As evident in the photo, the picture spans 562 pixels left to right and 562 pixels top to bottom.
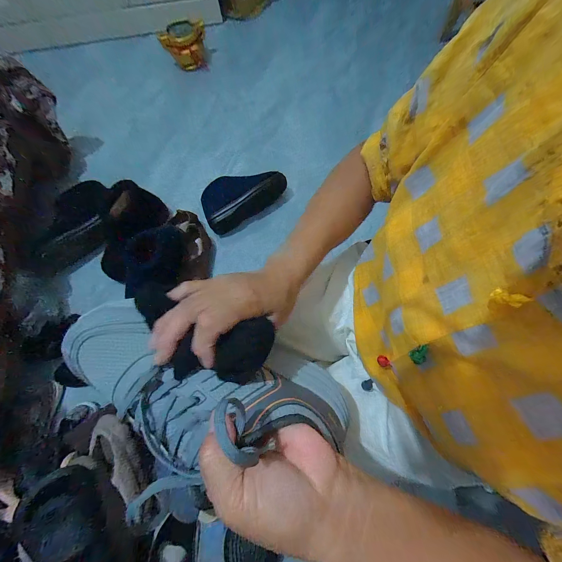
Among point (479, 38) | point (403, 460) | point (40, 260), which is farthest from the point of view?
point (40, 260)

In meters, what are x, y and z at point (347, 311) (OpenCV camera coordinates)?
(0.096, 0.044, 0.367)

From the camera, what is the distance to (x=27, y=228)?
0.716m

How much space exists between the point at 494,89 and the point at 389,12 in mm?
865

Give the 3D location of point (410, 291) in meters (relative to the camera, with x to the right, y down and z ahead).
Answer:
(0.123, 0.010, 0.245)

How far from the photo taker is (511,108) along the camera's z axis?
16.9cm

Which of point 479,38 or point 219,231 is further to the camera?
point 219,231

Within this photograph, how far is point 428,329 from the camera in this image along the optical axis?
0.730 feet

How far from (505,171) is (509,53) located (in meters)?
0.080

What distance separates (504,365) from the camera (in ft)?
0.564

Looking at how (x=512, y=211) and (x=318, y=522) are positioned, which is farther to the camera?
(x=512, y=211)

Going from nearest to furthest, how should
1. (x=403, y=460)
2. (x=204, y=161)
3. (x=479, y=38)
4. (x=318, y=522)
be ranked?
(x=318, y=522), (x=479, y=38), (x=403, y=460), (x=204, y=161)

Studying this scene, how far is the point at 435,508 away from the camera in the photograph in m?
0.189

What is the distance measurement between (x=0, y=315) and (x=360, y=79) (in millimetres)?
1388

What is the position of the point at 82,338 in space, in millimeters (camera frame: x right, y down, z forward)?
(-171, 49, 220)

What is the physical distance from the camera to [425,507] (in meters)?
0.185

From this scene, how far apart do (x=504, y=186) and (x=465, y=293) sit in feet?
0.260

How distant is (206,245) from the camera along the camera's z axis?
0.853 meters

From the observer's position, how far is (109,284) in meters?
0.819

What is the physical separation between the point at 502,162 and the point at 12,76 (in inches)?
47.24

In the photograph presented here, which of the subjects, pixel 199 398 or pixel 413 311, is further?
pixel 413 311

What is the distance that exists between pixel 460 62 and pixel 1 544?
103.5 cm

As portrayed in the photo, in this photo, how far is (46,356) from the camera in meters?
0.691
